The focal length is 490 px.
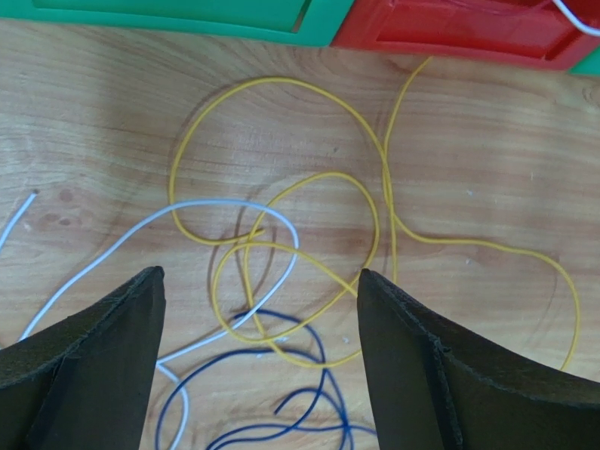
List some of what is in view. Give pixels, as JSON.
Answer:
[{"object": "white cable", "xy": [115, 247]}, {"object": "dark purple cable", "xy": [325, 377]}, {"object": "white wire", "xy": [584, 29]}, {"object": "yellow cable", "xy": [297, 184]}]

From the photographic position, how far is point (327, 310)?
25.9 centimetres

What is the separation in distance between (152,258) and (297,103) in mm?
96

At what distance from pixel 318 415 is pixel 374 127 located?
0.159 meters

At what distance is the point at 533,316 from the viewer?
0.315 m

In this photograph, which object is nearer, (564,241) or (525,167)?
(525,167)

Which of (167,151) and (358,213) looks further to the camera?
(358,213)

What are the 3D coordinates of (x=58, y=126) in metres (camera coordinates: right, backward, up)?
(-0.097, -0.189, 0.040)

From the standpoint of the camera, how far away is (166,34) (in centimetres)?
19.5

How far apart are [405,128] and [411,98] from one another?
0.015 meters

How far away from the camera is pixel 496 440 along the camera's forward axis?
0.064m

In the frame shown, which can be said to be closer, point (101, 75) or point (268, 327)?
point (101, 75)

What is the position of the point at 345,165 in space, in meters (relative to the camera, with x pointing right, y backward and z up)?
(0.021, -0.240, 0.029)

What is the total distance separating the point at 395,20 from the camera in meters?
0.187

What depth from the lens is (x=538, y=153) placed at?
0.281 m

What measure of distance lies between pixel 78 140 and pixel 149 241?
0.053m

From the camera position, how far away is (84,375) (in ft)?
0.264

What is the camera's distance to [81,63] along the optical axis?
0.186 meters
